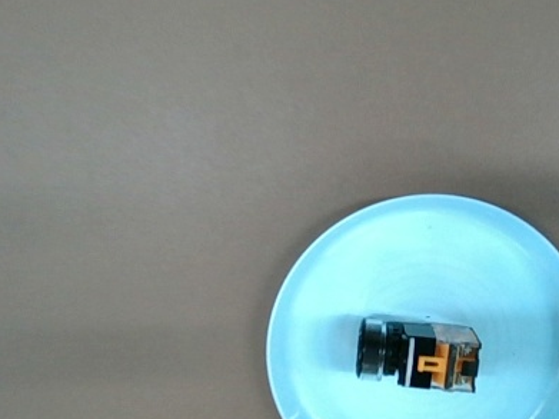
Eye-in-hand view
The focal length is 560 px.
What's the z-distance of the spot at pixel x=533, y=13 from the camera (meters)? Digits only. 0.300
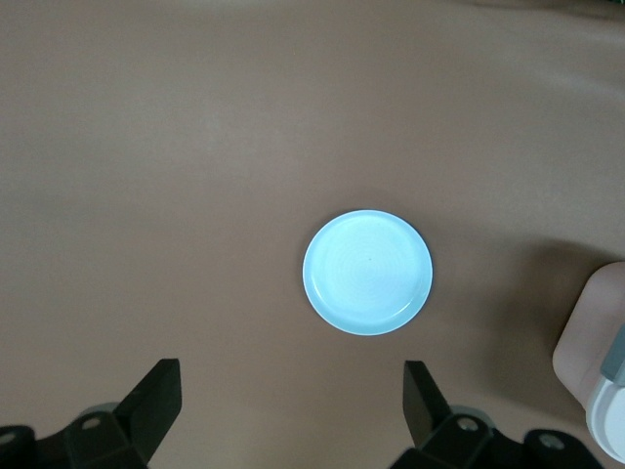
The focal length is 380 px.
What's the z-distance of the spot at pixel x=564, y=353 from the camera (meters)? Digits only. 0.518
